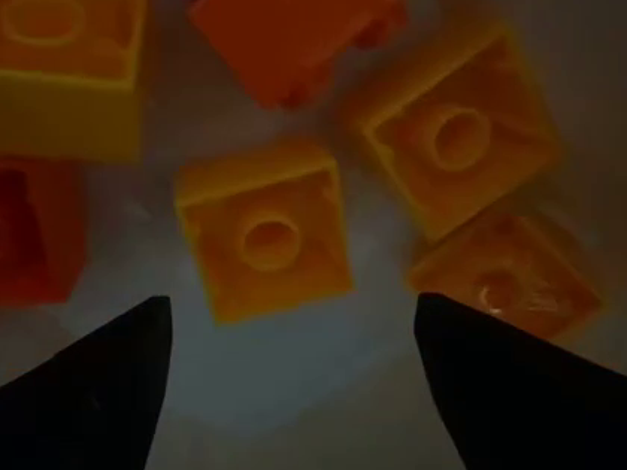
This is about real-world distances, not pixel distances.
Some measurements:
**How long would a straight line from the spot at column 29, row 39 to the spot at column 179, row 300 be? Round it.**
3 inches

**From the camera, how far is the spot at column 450, row 96? Round it.**
4 inches

**From the camera's point of view, which is nearer: the spot at column 179, row 300 or the spot at column 57, row 99?**
the spot at column 57, row 99

**What is the depth value of the spot at column 453, row 178? Round it.**
4 inches

**Is the spot at column 114, row 281 out past 10 inches from the camera?**
no

**Report the depth value at the spot at column 70, row 149. Round it.**
3 inches

**What's the camera's distance to the spot at column 29, row 39? Round it.**
3 inches

